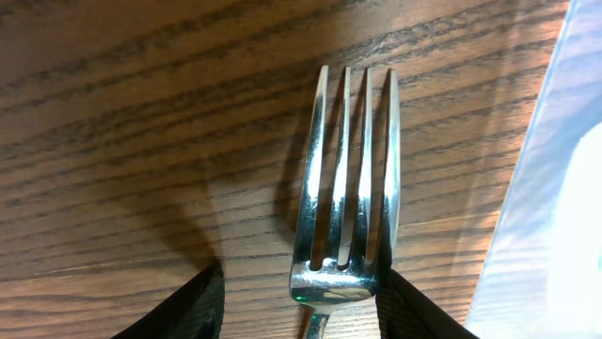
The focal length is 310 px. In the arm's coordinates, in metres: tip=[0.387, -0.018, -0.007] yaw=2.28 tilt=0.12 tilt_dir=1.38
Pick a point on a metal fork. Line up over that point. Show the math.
Metal fork: pixel (361, 211)
Going straight down, the gripper lands at: (299, 278)
Gap right in the image ≈ 0.015 m
Gap up in the image ≈ 0.029 m
Image right, in the arm's axes = (cos(yaw), sin(yaw)) = (cos(2.28), sin(2.28)) = (-0.651, 0.759)
Image up, in the arm's axes = (-sin(yaw), cos(yaw)) = (-0.759, -0.651)
Move = gap right × image right + gap up × image up = 0.015 × (-0.651, 0.759) + 0.029 × (-0.759, -0.651) = (-0.032, -0.007) m
Target = tip + move = (0.387, -0.018) + (-0.032, -0.007) = (0.355, -0.025) m
Distance to move = √((-0.032)² + (-0.007)²) = 0.033 m
Already lined up (within 0.02 m)? 0.033 ≥ 0.02, so no
